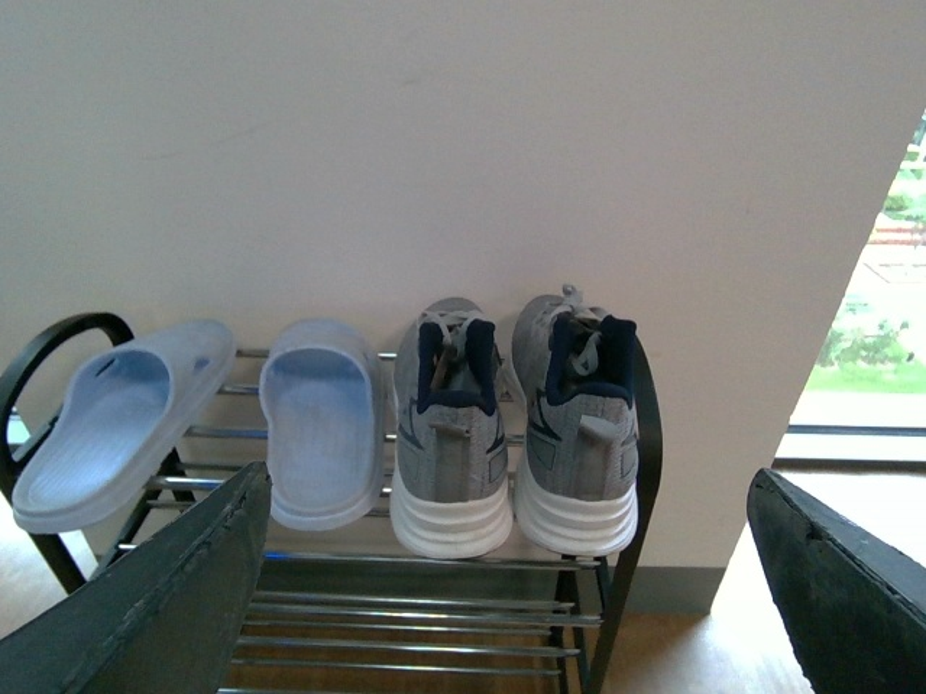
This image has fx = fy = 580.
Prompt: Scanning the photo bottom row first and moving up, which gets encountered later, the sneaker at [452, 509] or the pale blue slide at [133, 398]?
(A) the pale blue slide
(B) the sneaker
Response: A

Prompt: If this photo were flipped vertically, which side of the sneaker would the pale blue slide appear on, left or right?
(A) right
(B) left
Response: B

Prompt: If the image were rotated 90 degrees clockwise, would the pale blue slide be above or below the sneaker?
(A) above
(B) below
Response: A

